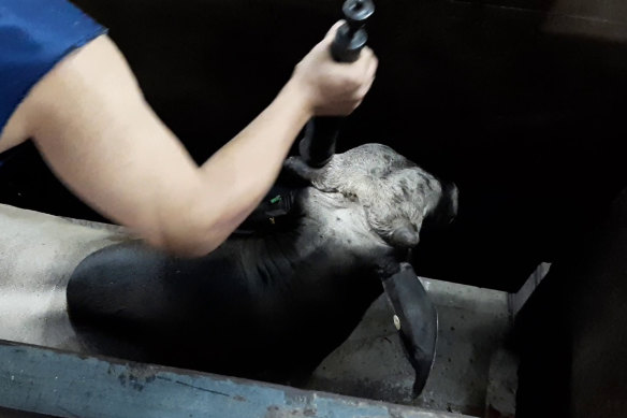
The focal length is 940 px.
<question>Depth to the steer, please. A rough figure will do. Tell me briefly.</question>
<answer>The depth is 171 cm.</answer>
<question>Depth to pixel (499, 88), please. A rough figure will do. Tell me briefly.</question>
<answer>The depth is 187 cm.</answer>
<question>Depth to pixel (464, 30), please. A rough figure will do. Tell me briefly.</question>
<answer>The depth is 178 cm.</answer>
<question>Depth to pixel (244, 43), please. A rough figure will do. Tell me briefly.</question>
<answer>The depth is 193 cm.</answer>
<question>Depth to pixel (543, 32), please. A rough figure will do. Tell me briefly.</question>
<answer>The depth is 175 cm.</answer>
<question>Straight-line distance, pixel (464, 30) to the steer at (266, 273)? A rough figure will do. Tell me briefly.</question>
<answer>My estimate is 59 cm.</answer>
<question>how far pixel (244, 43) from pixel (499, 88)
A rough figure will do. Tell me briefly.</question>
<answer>Best guess: 52 cm.</answer>
